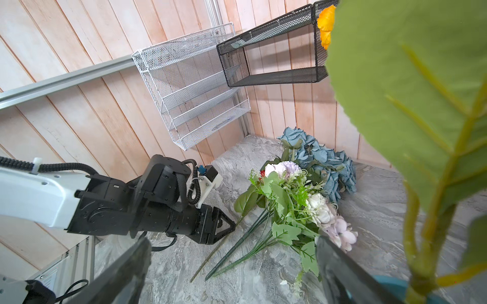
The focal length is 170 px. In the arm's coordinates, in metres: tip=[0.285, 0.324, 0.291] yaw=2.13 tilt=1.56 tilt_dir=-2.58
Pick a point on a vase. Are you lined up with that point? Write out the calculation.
Vase: at (396, 285)
Spot straight below the gripper: below the picture
Gap right in the picture ≈ 0.090 m
Gap up in the picture ≈ -0.005 m (as if seen from straight overhead; perspective puts the point's pixel above the landing spot)
Picture right, in the arm's axes = (cos(yaw), sin(yaw)) = (cos(2.13), sin(2.13)) = (-0.531, 0.848)
Picture up, in the arm's axes = (-sin(yaw), cos(yaw)) = (-0.848, -0.531)
Move = gap right × picture right + gap up × picture up = 0.090 × (-0.531, 0.848) + (-0.005) × (-0.848, -0.531) = (-0.044, 0.079) m
Goal = tip + move = (0.285, 0.324) + (-0.044, 0.079) = (0.241, 0.403) m
Length of the move = √((-0.044)² + 0.079²) = 0.090 m
Lined up (within 0.02 m)? 0.090 ≥ 0.02, so no
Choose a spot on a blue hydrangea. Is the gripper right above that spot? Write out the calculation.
Blue hydrangea: at (335, 168)
Spot straight below the gripper: below the picture
Gap right in the picture ≈ 0.198 m
Gap up in the picture ≈ 0.270 m
Picture right, in the arm's axes = (cos(yaw), sin(yaw)) = (cos(2.13), sin(2.13)) = (-0.531, 0.848)
Picture up, in the arm's axes = (-sin(yaw), cos(yaw)) = (-0.848, -0.531)
Move = gap right × picture right + gap up × picture up = 0.198 × (-0.531, 0.848) + 0.270 × (-0.848, -0.531) = (-0.334, 0.025) m
Goal = tip + move = (0.285, 0.324) + (-0.334, 0.025) = (-0.049, 0.349) m
Length of the move = √((-0.334)² + 0.025²) = 0.335 m
Lined up (within 0.02 m)? 0.335 ≥ 0.02, so no
